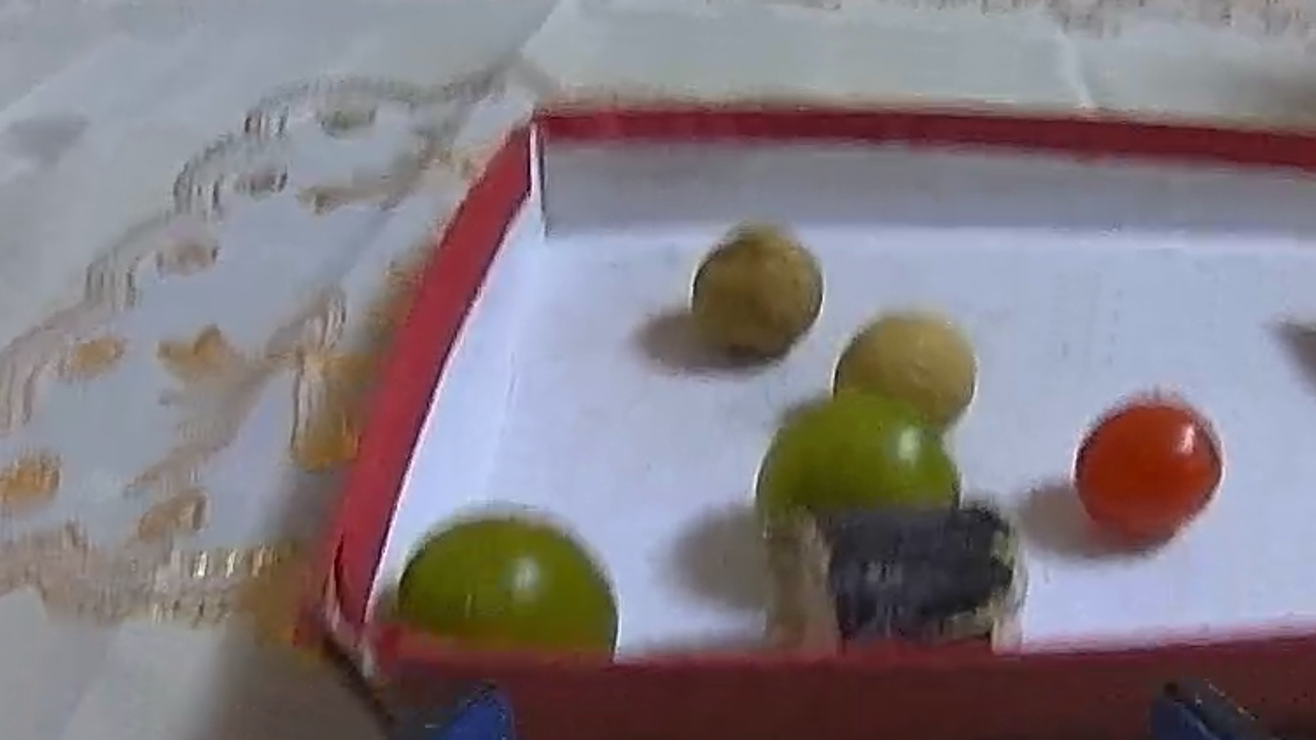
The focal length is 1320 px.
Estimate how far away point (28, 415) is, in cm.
26.1
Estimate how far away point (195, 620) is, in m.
0.212
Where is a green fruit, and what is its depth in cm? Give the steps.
Position in the image: (490, 578)
Edges: (401, 572), (609, 588)
Size in the image = sqrt((609 - 401)^2 + (588 - 572)^2) = 209 px
Physical size: about 3.1 cm
Depth = focal length * physical size / size in the image = 1320 * 3.1 / 209 = 19.6 cm
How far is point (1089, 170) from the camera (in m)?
0.347
